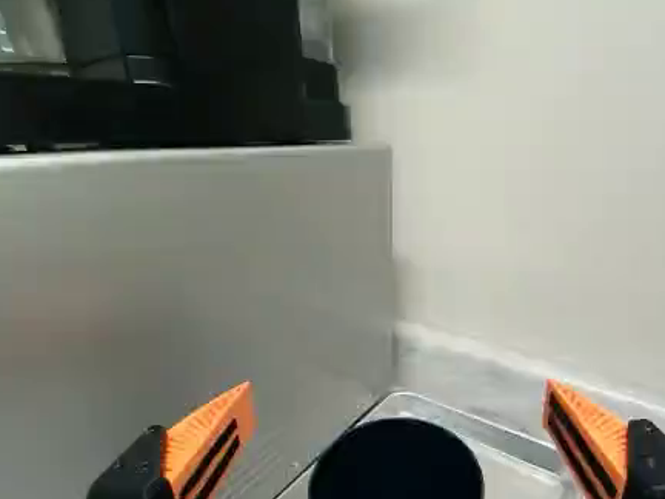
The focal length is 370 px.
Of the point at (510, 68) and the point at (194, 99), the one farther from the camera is the point at (510, 68).
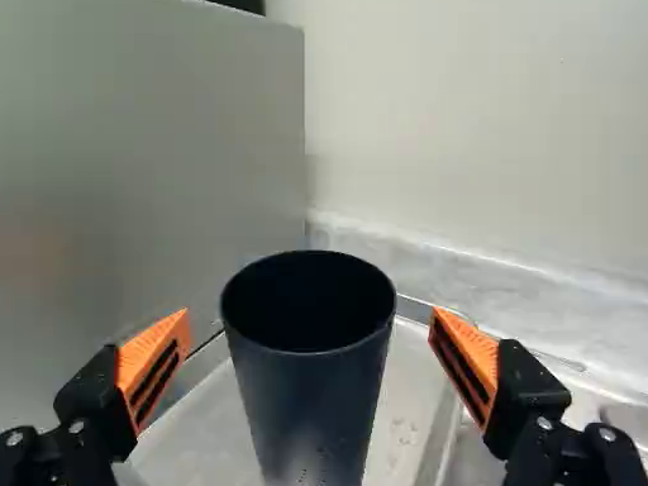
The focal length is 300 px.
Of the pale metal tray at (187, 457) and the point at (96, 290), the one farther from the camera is the pale metal tray at (187, 457).
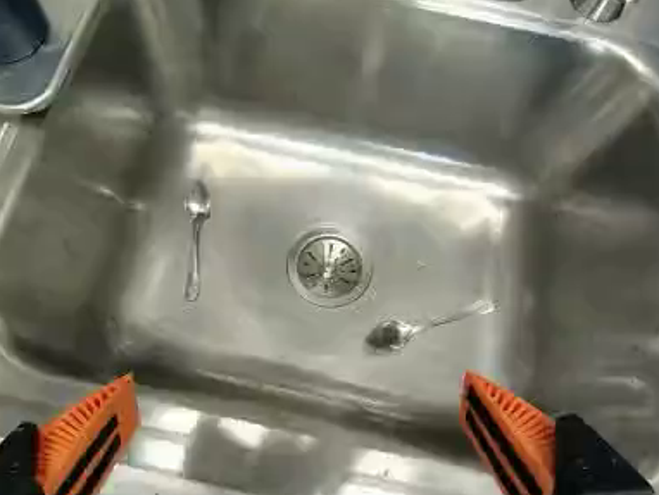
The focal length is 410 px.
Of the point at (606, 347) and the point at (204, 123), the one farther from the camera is the point at (204, 123).
